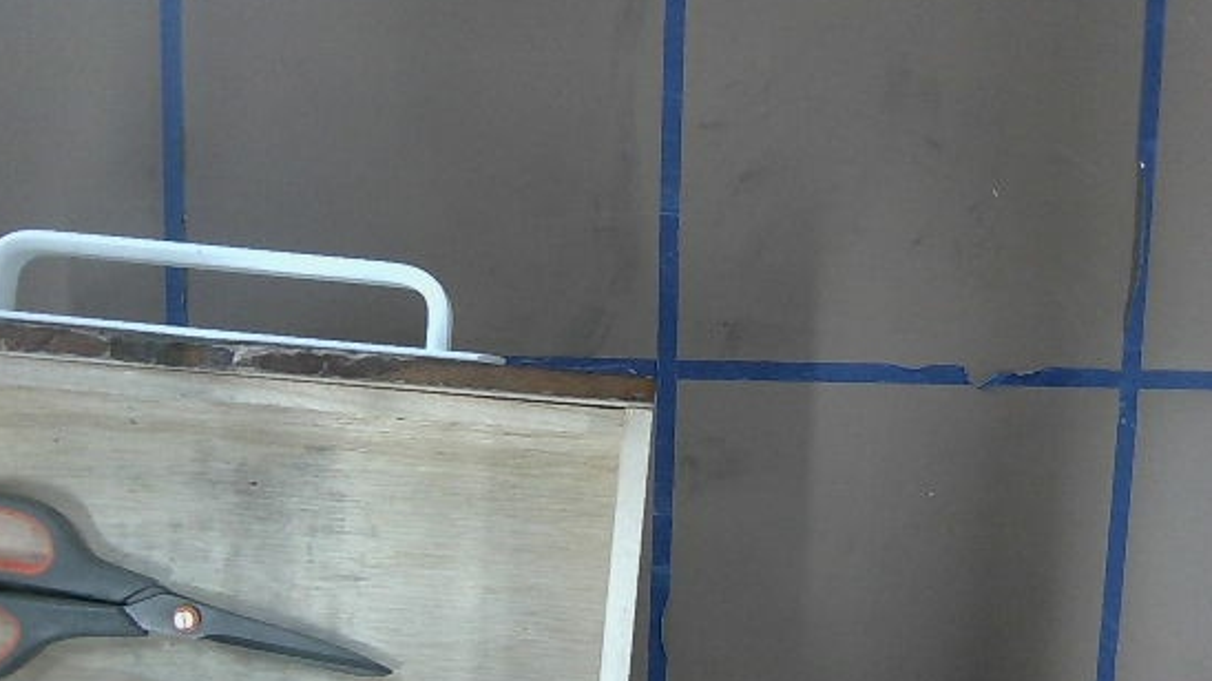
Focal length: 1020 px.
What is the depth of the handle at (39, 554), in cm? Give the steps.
True span ≈ 3.2 cm
Endpoints: (35, 589), (46, 506)
Span in the image = sqrt((46 - 35)^2 + (589 - 506)^2) = 84 px
Distance from the camera = focal length * true span / span in the image = 1020 * 3.2 / 84 = 38.9 cm
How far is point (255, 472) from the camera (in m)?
0.396
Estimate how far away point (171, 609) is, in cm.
39.0
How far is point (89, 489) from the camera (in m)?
0.394
